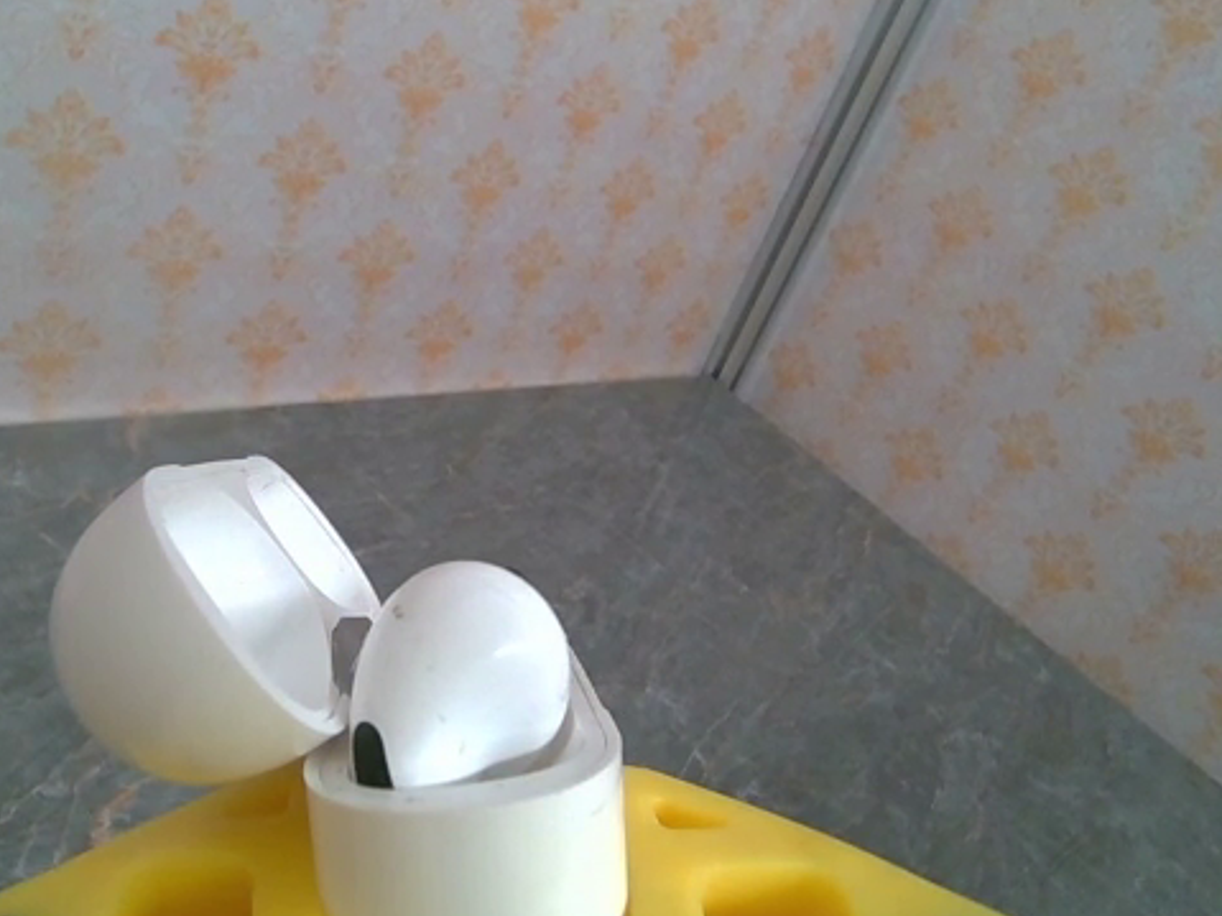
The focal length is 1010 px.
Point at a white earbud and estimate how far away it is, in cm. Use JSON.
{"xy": [463, 679], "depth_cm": 6.3}
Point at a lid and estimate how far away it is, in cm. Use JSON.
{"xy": [207, 585], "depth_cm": 5.9}
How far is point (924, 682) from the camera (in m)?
0.640
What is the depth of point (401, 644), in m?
0.065
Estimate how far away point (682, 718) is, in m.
0.544
